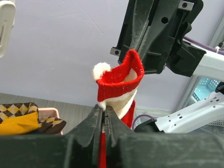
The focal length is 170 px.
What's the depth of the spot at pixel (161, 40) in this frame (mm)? Approx. 213 mm.
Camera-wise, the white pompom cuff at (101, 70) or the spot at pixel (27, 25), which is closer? The white pompom cuff at (101, 70).
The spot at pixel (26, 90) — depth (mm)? Approx. 704 mm.
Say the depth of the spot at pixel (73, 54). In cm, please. Approx. 65.9 cm.
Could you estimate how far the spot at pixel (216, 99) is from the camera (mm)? Approx. 445 mm.
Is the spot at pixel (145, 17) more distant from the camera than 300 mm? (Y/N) N.
